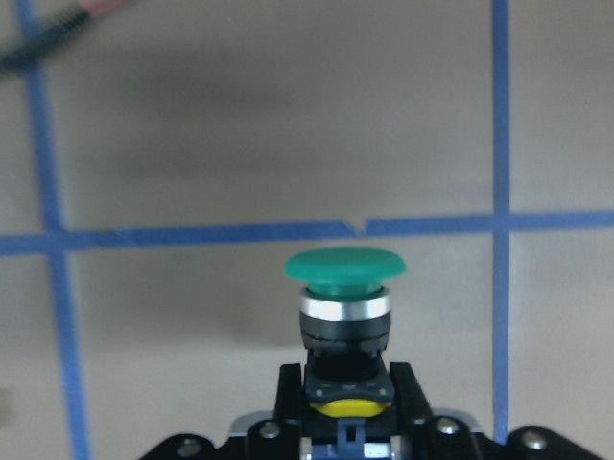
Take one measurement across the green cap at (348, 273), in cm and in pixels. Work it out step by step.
Physical size ≈ 3.9 cm
Edges: (285, 273), (400, 273)
Size in pixels = 400 − 285 = 115 px
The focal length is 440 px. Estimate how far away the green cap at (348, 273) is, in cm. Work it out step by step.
Distance from the camera = focal length × physical size / size in pixels = 440 × 3.9 / 115 = 14.9 cm
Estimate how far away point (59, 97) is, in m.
0.217
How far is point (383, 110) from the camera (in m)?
0.238
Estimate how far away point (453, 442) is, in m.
0.107
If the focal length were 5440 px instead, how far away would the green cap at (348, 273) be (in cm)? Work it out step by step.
Distance from the camera = focal length × physical size / size in pixels = 5440 × 3.9 / 115 = 184.5 cm
